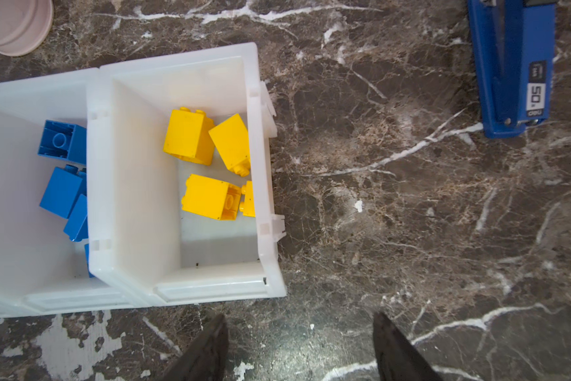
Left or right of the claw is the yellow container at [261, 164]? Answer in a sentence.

Horizontally, the yellow container is offset from the gripper to the left.

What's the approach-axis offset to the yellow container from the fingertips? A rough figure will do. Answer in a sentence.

The remaining forward travel before the fingers are even with the yellow container is 3 in.

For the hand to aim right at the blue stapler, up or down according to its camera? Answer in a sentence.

To line up on the blue stapler, the camera view shows the gripper should go up.

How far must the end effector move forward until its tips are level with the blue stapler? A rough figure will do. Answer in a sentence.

The forward distance from the fingertips along the gripper's pointing direction to the blue stapler is 6 in.

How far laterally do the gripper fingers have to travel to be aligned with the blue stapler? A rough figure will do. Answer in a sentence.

Seen from the wrist camera, the blue stapler is offset from the fingertips by 7 in right.

